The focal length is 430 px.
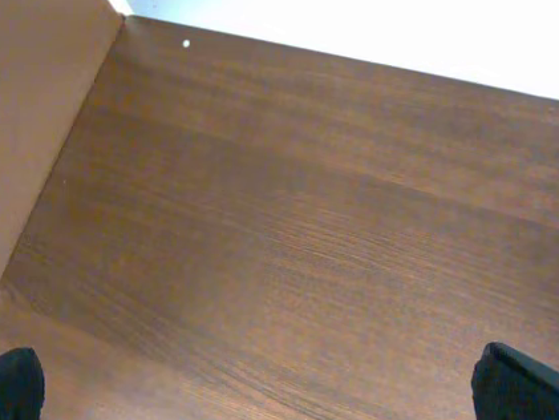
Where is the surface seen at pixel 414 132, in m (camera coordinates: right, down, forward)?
(0.159, -0.091, 0.513)

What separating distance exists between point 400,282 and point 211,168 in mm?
260

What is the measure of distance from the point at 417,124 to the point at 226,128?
0.765 ft

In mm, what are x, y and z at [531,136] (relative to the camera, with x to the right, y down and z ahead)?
(284, -83, 493)

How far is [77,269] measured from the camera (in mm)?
522

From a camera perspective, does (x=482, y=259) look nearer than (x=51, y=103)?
Yes

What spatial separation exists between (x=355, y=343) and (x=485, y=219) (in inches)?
7.66

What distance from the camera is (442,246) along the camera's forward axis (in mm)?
471

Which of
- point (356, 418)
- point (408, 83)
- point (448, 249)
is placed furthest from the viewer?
point (408, 83)

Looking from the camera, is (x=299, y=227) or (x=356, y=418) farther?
(x=299, y=227)

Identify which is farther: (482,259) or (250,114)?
(250,114)

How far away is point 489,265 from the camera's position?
45.9 centimetres

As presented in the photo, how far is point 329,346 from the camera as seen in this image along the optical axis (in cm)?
45.6

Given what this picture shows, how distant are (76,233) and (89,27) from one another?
0.898ft

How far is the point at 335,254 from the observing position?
484 mm

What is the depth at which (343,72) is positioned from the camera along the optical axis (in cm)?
55.0

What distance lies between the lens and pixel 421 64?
0.522 m

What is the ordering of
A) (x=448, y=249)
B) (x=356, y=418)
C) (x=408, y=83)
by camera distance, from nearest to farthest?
1. (x=356, y=418)
2. (x=448, y=249)
3. (x=408, y=83)

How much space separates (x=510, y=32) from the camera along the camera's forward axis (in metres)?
0.431

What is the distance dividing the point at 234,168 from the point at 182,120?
0.102 metres

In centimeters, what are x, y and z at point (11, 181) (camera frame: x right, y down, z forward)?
(-32.6, -3.5, 51.1)

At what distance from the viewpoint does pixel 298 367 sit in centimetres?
45.4

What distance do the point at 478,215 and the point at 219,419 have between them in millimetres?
354
